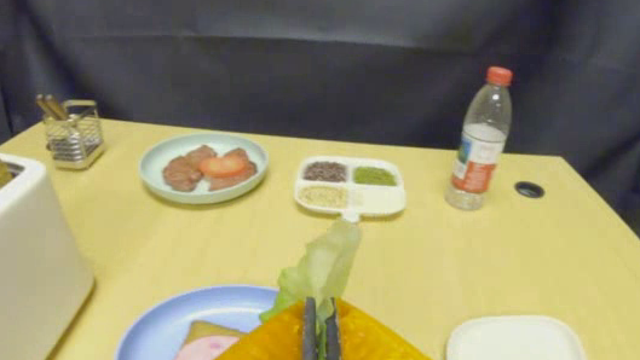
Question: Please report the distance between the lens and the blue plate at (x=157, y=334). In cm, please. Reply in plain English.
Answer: The blue plate at (x=157, y=334) appears at a camera distance of 30.4cm.

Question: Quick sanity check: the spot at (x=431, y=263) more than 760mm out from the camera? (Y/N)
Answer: N.

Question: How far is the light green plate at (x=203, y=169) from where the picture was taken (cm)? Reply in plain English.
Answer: From the lens, the light green plate at (x=203, y=169) is about 58.3cm away.

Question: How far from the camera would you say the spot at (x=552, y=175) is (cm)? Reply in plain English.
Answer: From the lens, the spot at (x=552, y=175) is about 64.5cm away.

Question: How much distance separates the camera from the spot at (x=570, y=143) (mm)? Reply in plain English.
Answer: The spot at (x=570, y=143) lies at roughly 844mm from the camera.

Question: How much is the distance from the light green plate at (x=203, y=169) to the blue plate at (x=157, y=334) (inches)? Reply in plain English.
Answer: Between the light green plate at (x=203, y=169) and the blue plate at (x=157, y=334), the distance is 13.1in.

